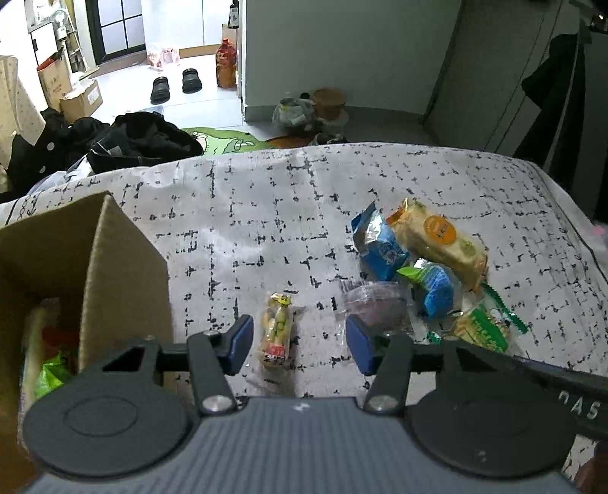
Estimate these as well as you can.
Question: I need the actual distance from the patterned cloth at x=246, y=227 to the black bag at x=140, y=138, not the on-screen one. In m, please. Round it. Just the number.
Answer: 0.80

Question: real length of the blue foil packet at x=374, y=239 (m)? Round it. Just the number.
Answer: 0.05

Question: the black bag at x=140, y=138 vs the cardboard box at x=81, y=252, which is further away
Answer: black bag

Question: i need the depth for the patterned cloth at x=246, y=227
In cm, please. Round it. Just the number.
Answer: 24

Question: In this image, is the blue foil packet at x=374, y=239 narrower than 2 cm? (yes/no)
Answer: No

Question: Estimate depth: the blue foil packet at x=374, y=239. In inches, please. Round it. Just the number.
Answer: 8

